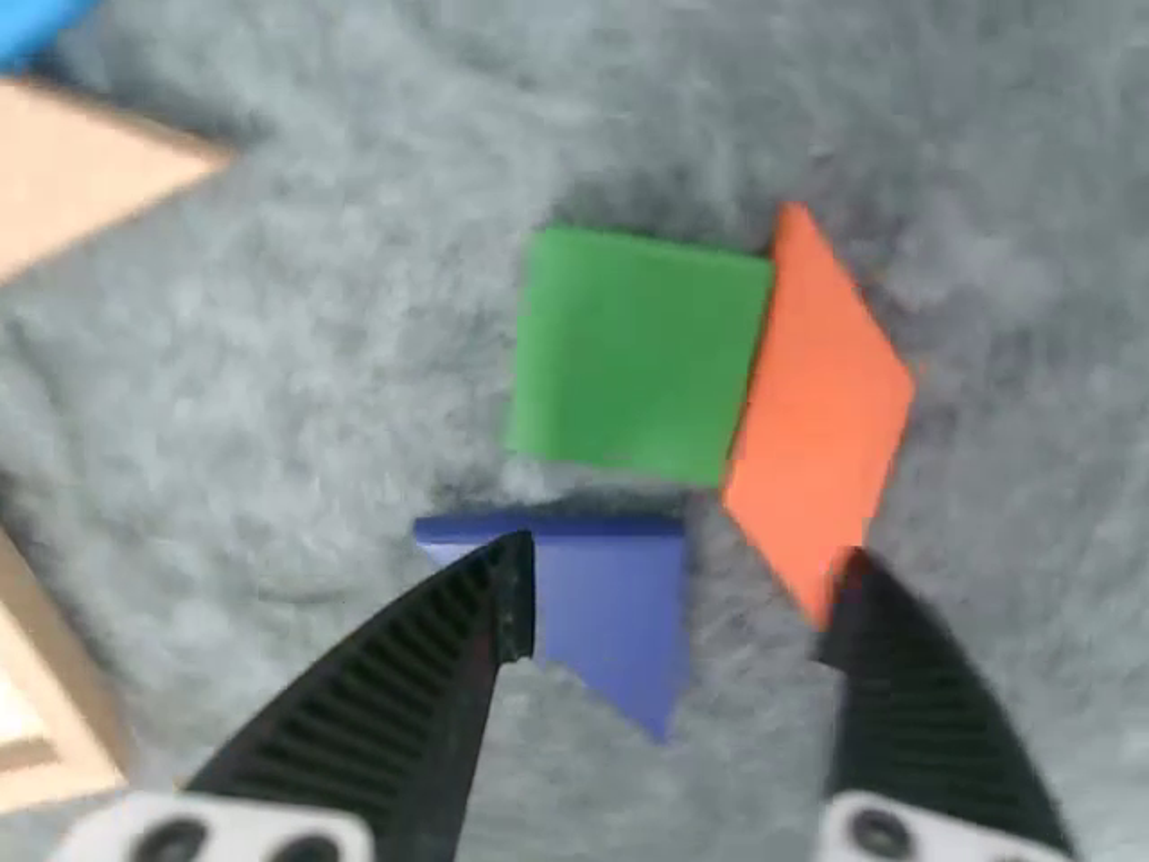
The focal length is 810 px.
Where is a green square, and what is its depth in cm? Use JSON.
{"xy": [640, 327], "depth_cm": 12.5}
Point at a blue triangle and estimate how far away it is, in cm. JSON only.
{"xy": [607, 573], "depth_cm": 14.6}
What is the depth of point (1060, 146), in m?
0.120
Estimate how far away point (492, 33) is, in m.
0.118
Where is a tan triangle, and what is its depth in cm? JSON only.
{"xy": [85, 166], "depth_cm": 12.0}
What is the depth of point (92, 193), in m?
0.122
